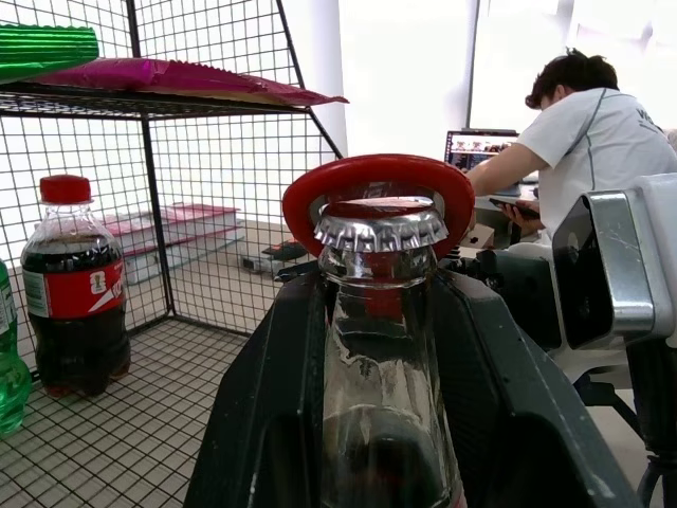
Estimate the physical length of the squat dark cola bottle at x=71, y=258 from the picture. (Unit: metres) 0.155 m
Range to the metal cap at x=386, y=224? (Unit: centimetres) 8.0 cm
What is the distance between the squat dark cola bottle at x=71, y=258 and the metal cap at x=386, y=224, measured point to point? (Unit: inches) 10.5 in
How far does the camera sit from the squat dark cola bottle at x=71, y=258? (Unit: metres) 0.271 m
